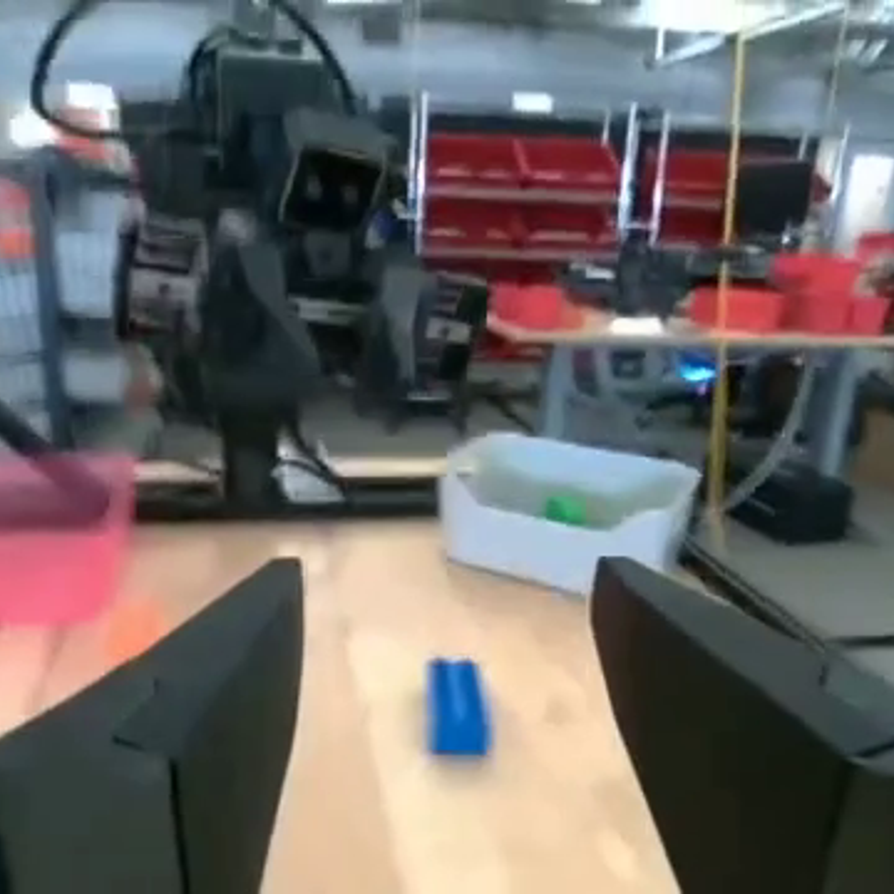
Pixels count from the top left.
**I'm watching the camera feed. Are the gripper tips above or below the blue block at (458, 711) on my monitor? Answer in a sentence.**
The gripper tips appear above the blue block at (458, 711) in the photo.

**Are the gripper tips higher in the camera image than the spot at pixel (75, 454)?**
No.

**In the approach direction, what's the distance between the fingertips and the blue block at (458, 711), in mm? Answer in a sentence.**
The axial distance from the jaws to the blue block at (458, 711) is 261mm.

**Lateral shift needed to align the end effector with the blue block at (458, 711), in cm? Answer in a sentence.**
The left-right offset of the blue block at (458, 711) with respect to the end effector is 3.6cm to the right.

